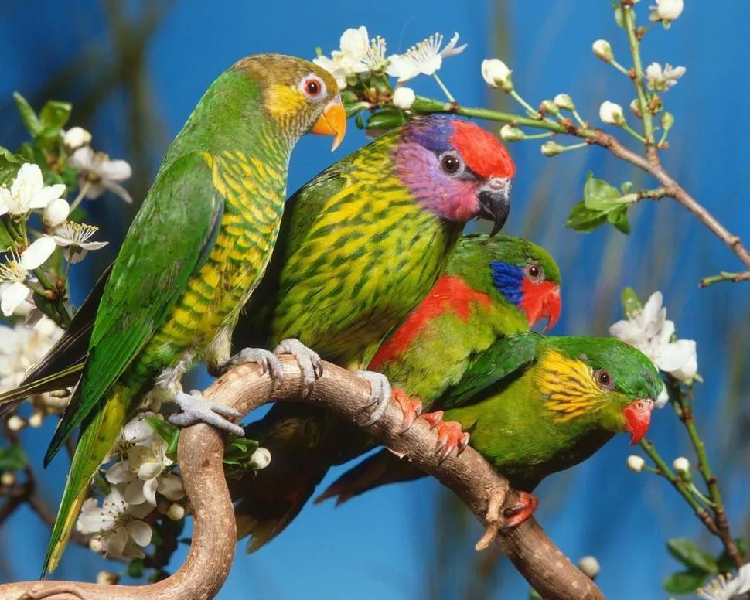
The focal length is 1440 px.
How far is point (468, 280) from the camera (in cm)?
58.8
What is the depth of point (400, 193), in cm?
52.0
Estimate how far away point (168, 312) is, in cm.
47.4
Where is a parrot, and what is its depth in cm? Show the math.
Pixel: (192, 259)
Opposite edges: (42, 576), (297, 58)
Size in the image = sqrt((297 - 42)^2 + (576 - 58)^2) = 577 px
True size ≈ 19.3 cm
Depth = focal length * true size / size in the image = 1440 * 19.3 / 577 = 48.2 cm
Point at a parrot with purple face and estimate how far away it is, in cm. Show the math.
Pixel: (360, 282)
Opposite edges: (240, 530), (447, 118)
Size in the image = sqrt((447 - 240)^2 + (530 - 118)^2) = 461 px
True size ≈ 16.7 cm
Depth = focal length * true size / size in the image = 1440 * 16.7 / 461 = 52.2 cm
